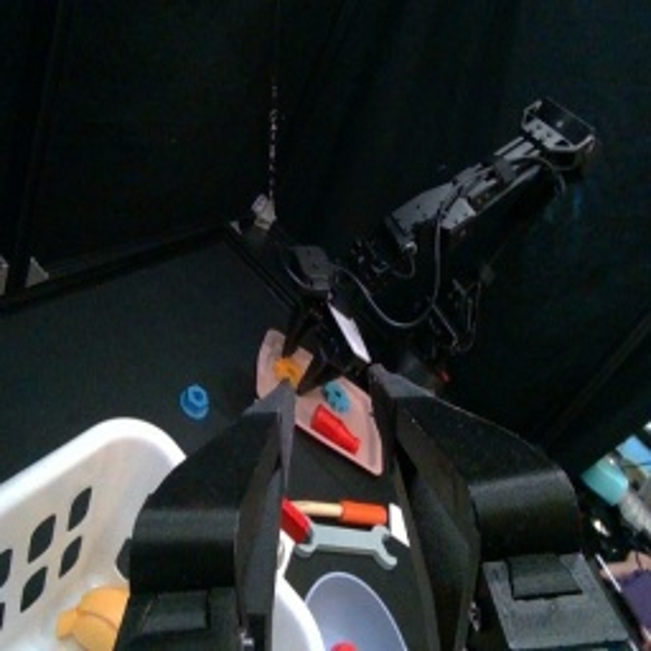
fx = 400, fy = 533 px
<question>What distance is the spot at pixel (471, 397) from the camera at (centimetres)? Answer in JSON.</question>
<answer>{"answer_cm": 91.7}</answer>
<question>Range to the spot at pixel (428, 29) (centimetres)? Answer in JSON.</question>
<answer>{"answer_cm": 78.3}</answer>
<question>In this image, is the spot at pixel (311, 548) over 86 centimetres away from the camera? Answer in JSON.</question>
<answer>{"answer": false}</answer>
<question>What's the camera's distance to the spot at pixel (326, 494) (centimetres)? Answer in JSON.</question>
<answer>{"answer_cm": 55.2}</answer>
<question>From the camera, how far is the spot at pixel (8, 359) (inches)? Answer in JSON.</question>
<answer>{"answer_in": 16.1}</answer>
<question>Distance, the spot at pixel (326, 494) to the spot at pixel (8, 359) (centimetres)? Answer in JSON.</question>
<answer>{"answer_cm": 38.9}</answer>
